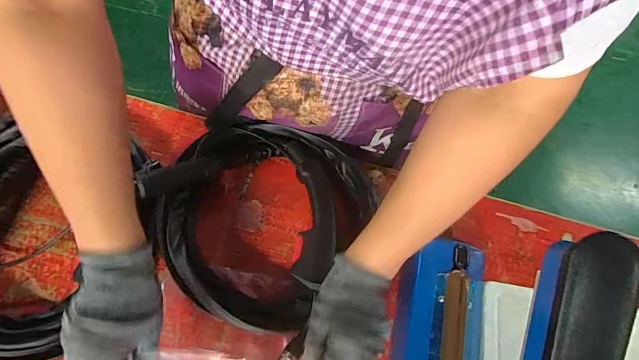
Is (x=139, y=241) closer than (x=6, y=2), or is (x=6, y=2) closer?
(x=6, y=2)

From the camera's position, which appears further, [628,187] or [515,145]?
[628,187]

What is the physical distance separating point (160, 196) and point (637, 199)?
5.708ft

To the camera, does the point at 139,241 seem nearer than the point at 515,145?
No

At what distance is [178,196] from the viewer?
1.457ft

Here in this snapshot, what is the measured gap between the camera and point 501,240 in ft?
1.728

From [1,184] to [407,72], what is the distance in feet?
1.571

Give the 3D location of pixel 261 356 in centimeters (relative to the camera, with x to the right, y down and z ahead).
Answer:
(-6.6, 20.2, 44.0)

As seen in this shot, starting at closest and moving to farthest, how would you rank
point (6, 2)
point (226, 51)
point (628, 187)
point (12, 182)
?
1. point (6, 2)
2. point (226, 51)
3. point (12, 182)
4. point (628, 187)

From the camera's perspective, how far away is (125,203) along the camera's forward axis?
1.025 feet

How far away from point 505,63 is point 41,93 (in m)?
0.308

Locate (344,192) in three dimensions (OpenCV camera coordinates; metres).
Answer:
(0.031, 0.015, 0.484)

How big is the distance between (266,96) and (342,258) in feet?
0.616

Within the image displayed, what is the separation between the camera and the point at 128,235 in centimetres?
31.2

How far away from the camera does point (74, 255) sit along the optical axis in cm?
46.8

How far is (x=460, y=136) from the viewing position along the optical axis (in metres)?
0.305

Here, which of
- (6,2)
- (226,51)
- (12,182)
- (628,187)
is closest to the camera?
(6,2)

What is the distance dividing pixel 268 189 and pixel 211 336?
0.191m

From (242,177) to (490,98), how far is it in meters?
0.331

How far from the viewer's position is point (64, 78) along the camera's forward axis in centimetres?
27.3

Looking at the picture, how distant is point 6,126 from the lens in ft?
1.491

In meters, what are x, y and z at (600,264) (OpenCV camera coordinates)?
(0.155, 0.047, 0.213)

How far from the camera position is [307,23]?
0.264 meters
